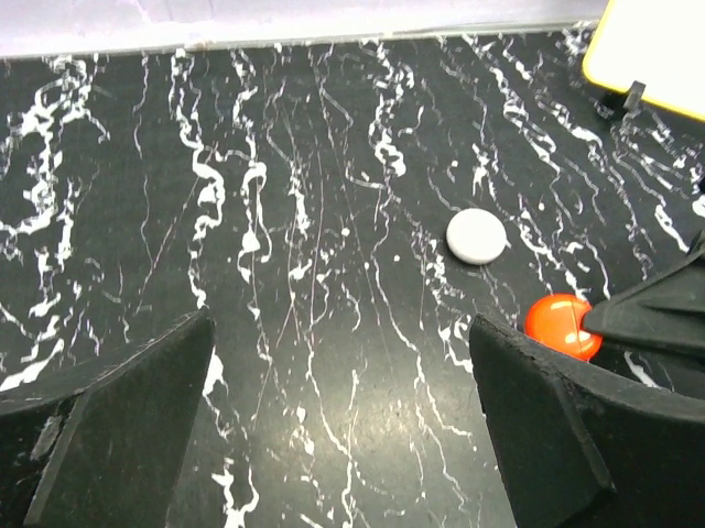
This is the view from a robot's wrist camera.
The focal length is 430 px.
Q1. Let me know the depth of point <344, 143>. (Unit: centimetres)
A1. That's 41.7 cm.

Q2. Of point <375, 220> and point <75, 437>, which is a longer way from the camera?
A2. That would be point <375, 220>.

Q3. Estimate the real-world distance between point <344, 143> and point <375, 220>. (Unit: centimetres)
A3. Around 9.2 cm, point to point.

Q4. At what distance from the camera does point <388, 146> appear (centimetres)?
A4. Estimated at 42.1 cm.

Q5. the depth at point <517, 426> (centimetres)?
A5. 10.7 cm.

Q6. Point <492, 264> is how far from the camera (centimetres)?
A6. Estimated at 36.8 cm.

